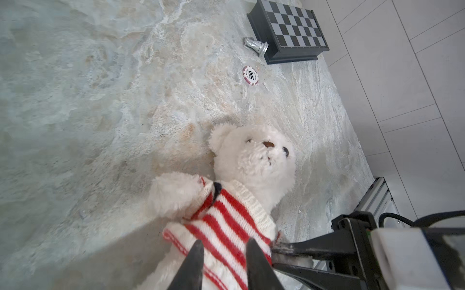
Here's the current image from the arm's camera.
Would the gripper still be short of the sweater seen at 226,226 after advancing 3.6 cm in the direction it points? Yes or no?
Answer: yes
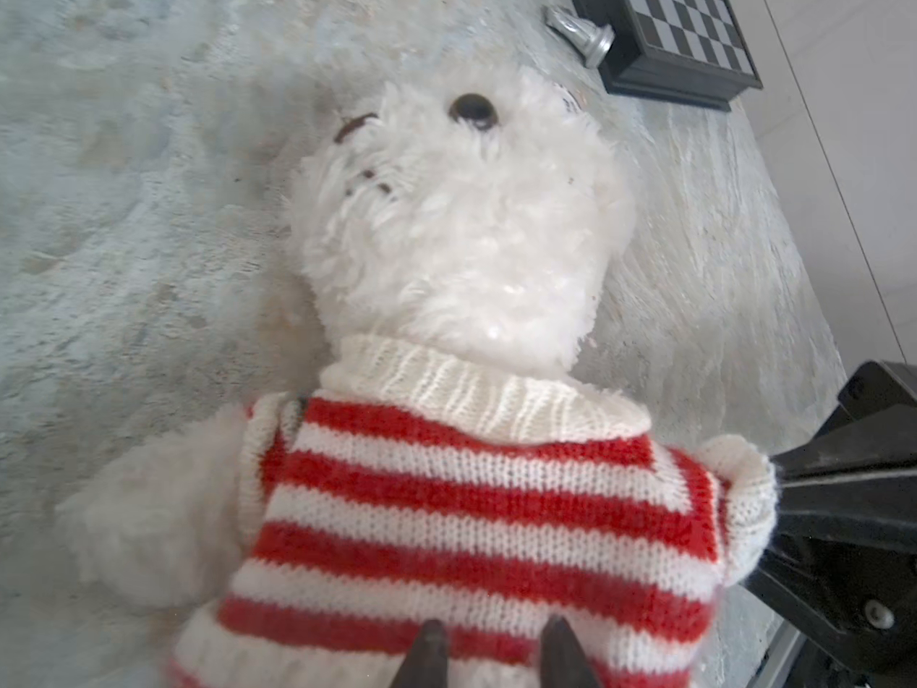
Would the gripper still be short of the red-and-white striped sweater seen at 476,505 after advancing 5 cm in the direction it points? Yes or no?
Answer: no
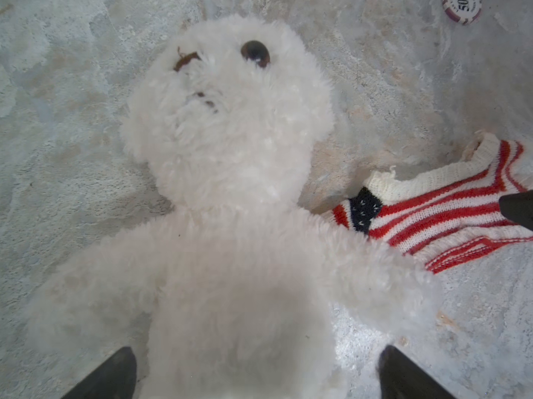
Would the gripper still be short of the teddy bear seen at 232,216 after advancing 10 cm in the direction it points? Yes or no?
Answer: no
